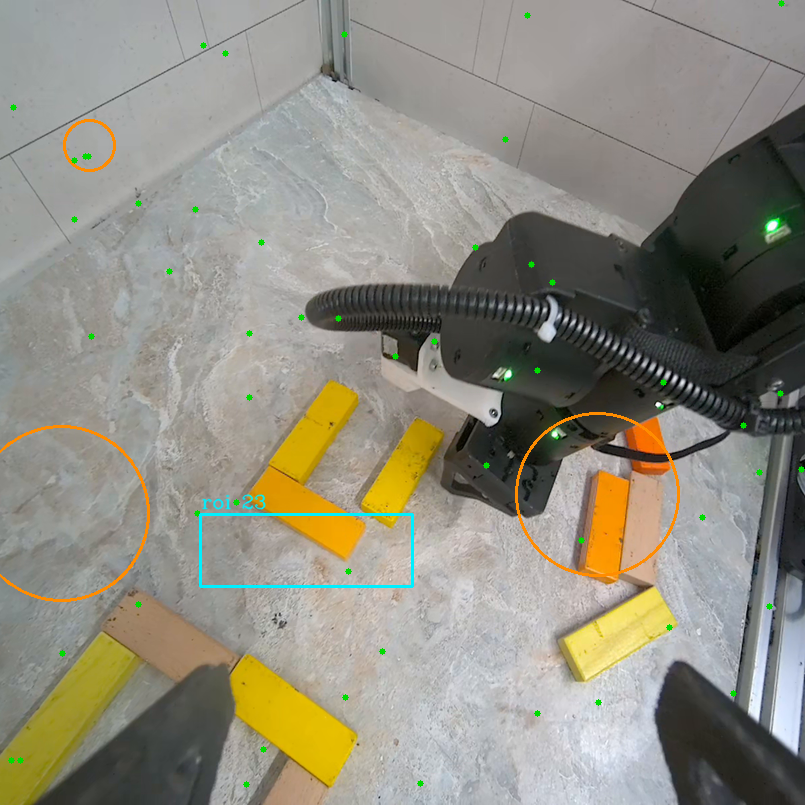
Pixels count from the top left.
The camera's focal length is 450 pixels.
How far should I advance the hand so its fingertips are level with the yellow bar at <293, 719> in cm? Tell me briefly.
That'd be 11.1 cm.
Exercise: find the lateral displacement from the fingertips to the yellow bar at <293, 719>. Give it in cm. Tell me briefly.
Roughly 9.4 cm to the left.
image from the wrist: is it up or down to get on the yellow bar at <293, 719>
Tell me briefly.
The answer is down.
